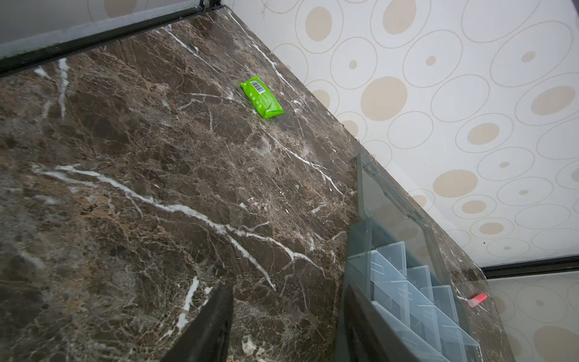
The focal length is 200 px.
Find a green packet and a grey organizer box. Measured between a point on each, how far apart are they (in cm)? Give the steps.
Green packet: at (262, 98), depth ≈ 33.8 cm
Grey organizer box: at (395, 268), depth ≈ 29.6 cm
Offset in the image plane ≈ 31.7 cm
Depth offset = 33.8 − 29.6 = 4.2 cm
Straight-line distance = √(offset in the image plane² + depth offset²) = √(31.7² + 4.2²) = 32.0 cm
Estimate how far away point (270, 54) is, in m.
0.459
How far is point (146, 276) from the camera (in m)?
0.173
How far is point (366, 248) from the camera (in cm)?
29.6
